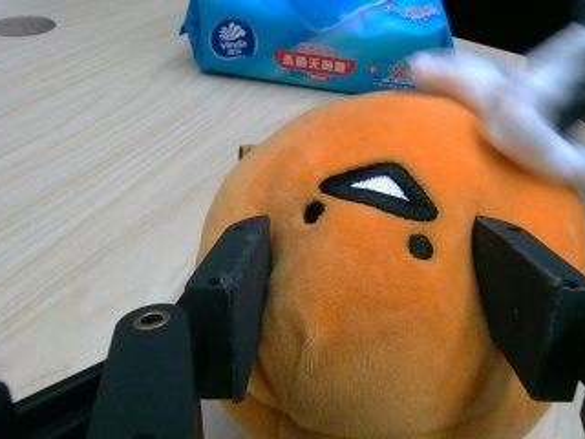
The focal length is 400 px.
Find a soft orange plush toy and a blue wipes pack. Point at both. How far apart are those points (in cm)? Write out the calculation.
Soft orange plush toy: pixel (372, 180), depth: about 9.4 cm
Blue wipes pack: pixel (335, 44), depth: about 28.8 cm
Gap in the image plane: about 11.8 cm
Depth gap = 28.8 - 9.4 = 19.4 cm
Distance = sqrt(gap in the image plane^2 + depth gap^2) = sqrt(11.8^2 + 19.4^2) = 22.7 cm
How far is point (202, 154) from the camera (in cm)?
24.5
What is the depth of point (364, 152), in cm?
9.8
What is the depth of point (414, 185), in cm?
9.4
